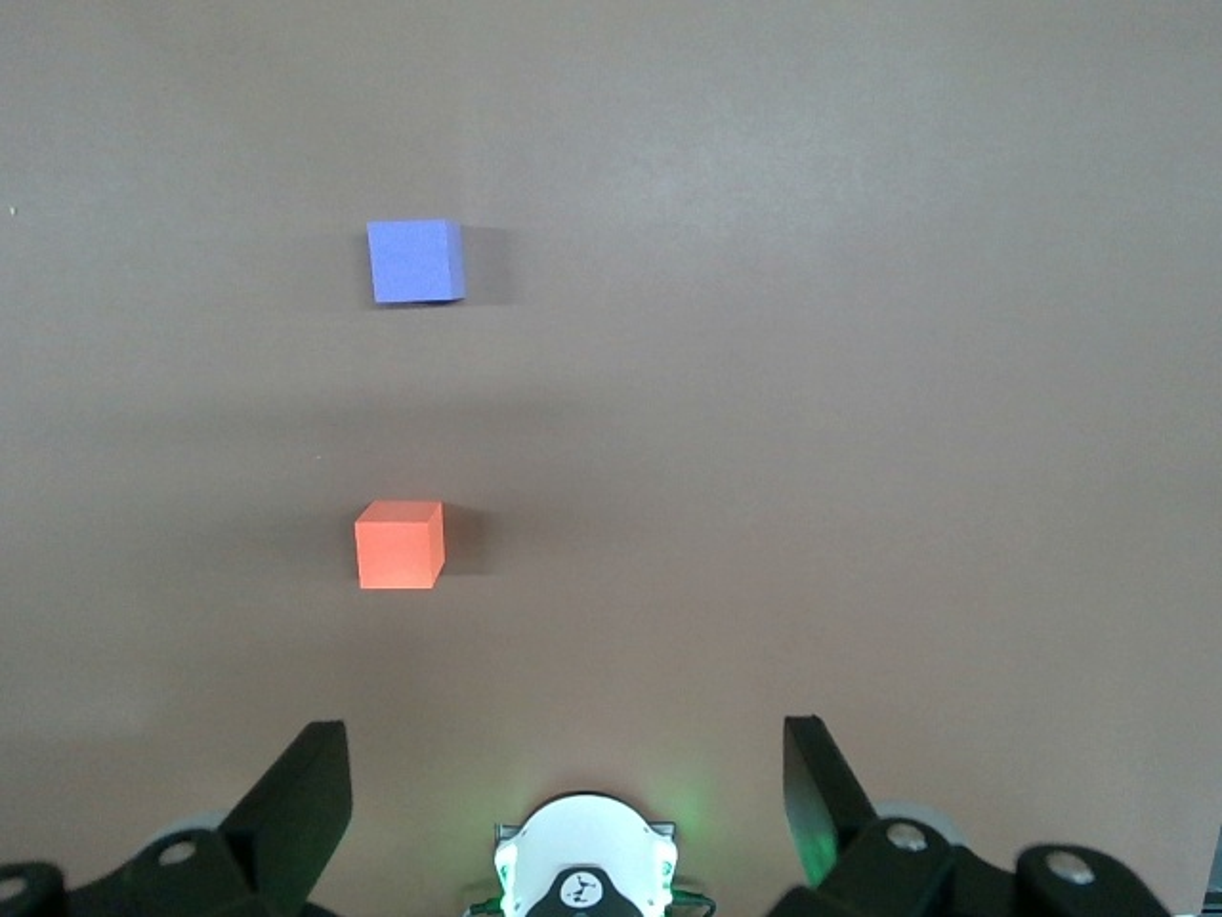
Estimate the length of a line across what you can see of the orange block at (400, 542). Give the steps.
Actual span ≈ 7.7 cm
Opposite edges: (400, 501), (400, 587)
Apparent span = 587 - 501 = 86 px
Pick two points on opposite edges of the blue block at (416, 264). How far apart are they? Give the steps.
Actual span ≈ 6.0 cm
Opposite edges: (414, 219), (418, 300)
Apparent span = √((418 - 414)² + (300 - 219)²) = 81 px
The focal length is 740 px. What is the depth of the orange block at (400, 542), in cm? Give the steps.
Distance from the camera = focal length · actual span / apparent span = 740 · 7.7 / 86 = 66.3 cm
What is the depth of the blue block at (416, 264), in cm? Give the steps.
Distance from the camera = focal length · actual span / apparent span = 740 · 6.0 / 81 = 54.8 cm
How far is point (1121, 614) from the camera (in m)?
0.710
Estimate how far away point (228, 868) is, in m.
0.100
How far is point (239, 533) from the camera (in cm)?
68.0
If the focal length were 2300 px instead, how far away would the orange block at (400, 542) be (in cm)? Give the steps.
Distance from the camera = focal length · actual span / apparent span = 2300 · 7.7 / 86 = 205.9 cm
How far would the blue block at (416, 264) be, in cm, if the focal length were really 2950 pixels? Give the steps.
Distance from the camera = focal length · actual span / apparent span = 2950 · 6.0 / 81 = 218.5 cm
